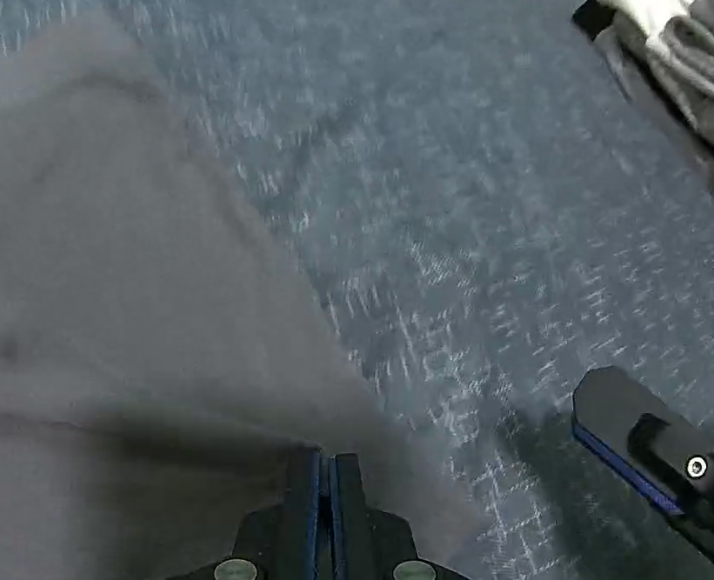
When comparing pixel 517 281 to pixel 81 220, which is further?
pixel 517 281

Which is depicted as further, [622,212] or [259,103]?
[622,212]

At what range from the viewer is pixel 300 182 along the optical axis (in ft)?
0.68

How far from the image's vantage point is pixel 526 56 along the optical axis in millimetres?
336

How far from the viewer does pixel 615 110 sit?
0.36 m

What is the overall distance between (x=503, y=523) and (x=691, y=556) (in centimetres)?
11.7

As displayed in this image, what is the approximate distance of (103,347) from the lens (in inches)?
5.66

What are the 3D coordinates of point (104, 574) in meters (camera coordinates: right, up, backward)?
(-0.066, -0.074, -0.117)

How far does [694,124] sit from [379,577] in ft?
1.33

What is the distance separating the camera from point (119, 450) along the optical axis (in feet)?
0.44

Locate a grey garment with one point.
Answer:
(56, 254)

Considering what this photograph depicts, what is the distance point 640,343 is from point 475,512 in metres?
0.13

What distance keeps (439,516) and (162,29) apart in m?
0.23

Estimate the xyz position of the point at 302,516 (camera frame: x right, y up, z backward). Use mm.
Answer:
(-9, -39, -88)

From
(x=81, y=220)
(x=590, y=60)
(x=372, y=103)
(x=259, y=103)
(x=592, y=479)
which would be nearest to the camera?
(x=81, y=220)

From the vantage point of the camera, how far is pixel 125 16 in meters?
0.21

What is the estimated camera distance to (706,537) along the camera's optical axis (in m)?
0.10

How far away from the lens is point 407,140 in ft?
0.79

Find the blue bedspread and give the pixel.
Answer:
(406, 80)
